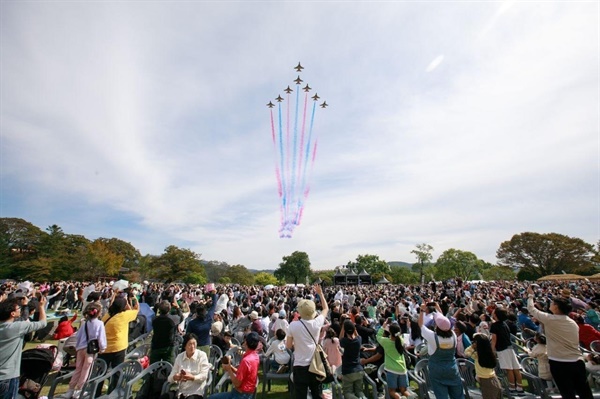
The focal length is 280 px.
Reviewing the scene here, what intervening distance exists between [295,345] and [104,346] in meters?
3.28

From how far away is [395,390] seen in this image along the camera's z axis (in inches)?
180

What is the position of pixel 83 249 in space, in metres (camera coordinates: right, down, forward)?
(-36.14, 8.35, 46.41)

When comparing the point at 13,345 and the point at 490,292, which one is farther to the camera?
the point at 490,292

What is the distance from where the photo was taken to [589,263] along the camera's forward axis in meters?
51.6

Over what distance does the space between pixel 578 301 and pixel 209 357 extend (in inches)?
543

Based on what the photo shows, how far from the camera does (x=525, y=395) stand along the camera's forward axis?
473 cm

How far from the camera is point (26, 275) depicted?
135 ft

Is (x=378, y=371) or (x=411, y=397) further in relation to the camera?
(x=378, y=371)

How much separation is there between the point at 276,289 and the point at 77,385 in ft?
81.6

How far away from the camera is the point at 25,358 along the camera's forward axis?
4227 millimetres

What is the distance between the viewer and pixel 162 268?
5141 centimetres

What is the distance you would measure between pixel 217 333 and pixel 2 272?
5480 centimetres

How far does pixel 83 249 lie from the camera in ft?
152

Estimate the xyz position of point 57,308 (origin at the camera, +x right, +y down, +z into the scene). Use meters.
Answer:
(-14.31, 6.43, 16.41)

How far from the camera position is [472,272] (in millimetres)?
67688

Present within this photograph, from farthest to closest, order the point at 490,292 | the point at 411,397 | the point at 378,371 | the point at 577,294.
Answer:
the point at 490,292 → the point at 577,294 → the point at 378,371 → the point at 411,397

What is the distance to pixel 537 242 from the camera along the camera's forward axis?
184 feet

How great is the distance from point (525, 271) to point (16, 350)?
74119mm

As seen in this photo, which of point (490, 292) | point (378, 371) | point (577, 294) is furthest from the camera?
point (490, 292)

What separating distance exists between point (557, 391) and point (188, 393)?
619 centimetres

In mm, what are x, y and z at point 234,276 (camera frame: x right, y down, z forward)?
(-16965, 19944, 72000)

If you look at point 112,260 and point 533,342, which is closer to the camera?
point 533,342
